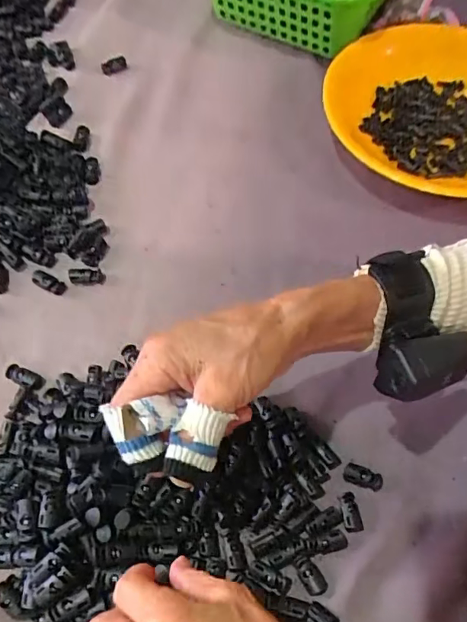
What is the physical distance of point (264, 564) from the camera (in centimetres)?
30.8

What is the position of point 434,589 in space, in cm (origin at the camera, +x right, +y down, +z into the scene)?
(13.8, 19.0, 29.6)

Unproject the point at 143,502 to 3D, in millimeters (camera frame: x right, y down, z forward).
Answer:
(-61, 132, 321)

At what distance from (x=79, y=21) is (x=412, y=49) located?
0.389 m

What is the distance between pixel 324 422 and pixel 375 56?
1.337 ft

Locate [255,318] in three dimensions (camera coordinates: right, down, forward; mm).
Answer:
(13, 7, 272)

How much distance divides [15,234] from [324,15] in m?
0.389

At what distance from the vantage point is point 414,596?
0.969 ft

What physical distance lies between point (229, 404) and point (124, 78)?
19.14 inches

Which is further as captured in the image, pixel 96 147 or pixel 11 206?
pixel 96 147

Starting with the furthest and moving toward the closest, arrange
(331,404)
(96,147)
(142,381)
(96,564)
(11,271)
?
(96,147) > (11,271) > (331,404) > (96,564) > (142,381)

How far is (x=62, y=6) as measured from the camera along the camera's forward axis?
2.270 feet

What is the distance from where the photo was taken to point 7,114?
0.572 metres

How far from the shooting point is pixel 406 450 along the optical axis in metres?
0.361

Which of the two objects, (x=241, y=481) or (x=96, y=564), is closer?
(x=96, y=564)

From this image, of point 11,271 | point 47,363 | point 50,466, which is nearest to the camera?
point 50,466

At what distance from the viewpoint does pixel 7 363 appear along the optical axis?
41.7 centimetres

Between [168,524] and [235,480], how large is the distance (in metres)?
0.056

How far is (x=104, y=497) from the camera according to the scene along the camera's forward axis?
314 millimetres

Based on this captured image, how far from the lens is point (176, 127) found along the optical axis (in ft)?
1.886

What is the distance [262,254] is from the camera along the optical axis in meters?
0.483

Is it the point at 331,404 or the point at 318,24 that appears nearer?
the point at 331,404

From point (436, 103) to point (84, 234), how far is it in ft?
1.321
